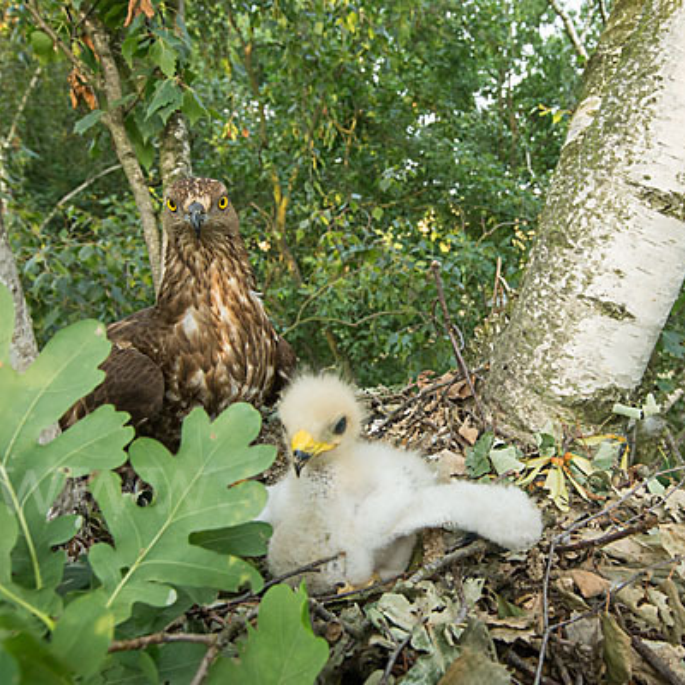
camera range to the slender tree trunk at (125, 142)	88.1 cm
